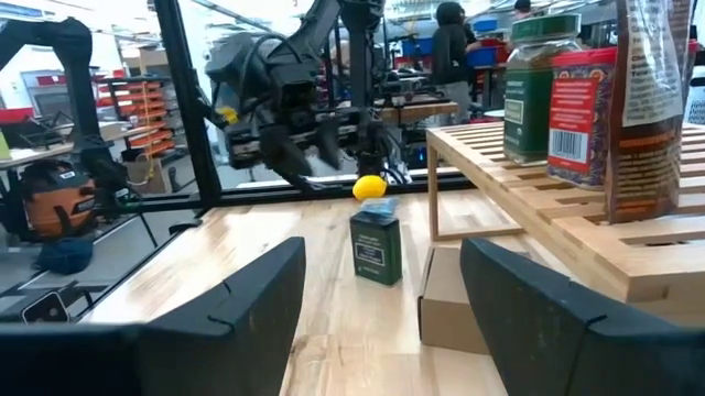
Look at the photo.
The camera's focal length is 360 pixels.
Does the green jar fall inside the left half of the frame?
no
If I flick the red lid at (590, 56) sideways toward whichever left-or-right border of the image is farthest, does it go right or left?
left
If the goal is to get the green jar nearer the photo's vertical midline, should I tap its right or left side?
right
